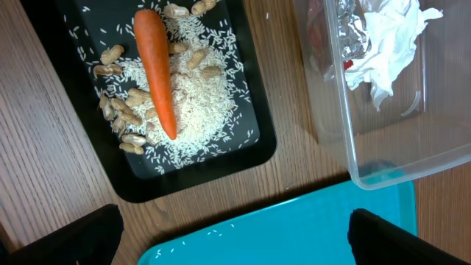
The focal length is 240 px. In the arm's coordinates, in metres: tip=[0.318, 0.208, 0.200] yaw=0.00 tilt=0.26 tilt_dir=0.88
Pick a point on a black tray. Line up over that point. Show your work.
Black tray: at (140, 186)
Going straight down, the gripper lands at: (208, 119)
Offset right in the picture ≈ -0.084 m
Offset up in the picture ≈ -0.081 m
Picture right, in the arm's axes = (cos(yaw), sin(yaw)) = (cos(0.00), sin(0.00)) = (1.000, 0.000)
Picture up, in the arm's axes = (-sin(yaw), cos(yaw)) = (0.000, 1.000)
Move = offset right × picture right + offset up × picture up = -0.084 × (1.000, 0.000) + (-0.081) × (0.000, 1.000) = (-0.084, -0.081) m
Goal = tip + move = (0.318, 0.208) + (-0.084, -0.081) = (0.234, 0.127) m
Length of the move = √((-0.084)² + (-0.081)²) = 0.117 m
Lined up to begin with (within 0.02 m)? 0.117 ≥ 0.02, so no
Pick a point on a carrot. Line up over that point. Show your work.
Carrot: at (149, 28)
Going straight down, the gripper lands at: (208, 119)
Offset right in the picture ≈ -0.055 m
Offset up in the picture ≈ 0.096 m
Picture right, in the arm's axes = (cos(yaw), sin(yaw)) = (cos(0.00), sin(0.00)) = (1.000, 0.000)
Picture up, in the arm's axes = (-sin(yaw), cos(yaw)) = (0.000, 1.000)
Move = offset right × picture right + offset up × picture up = -0.055 × (1.000, 0.000) + 0.096 × (0.000, 1.000) = (-0.055, 0.096) m
Goal = tip + move = (0.318, 0.208) + (-0.055, 0.096) = (0.263, 0.304) m
Length of the move = √((-0.055)² + 0.096²) = 0.111 m
Lined up to begin with (within 0.02 m)? 0.111 ≥ 0.02, so no
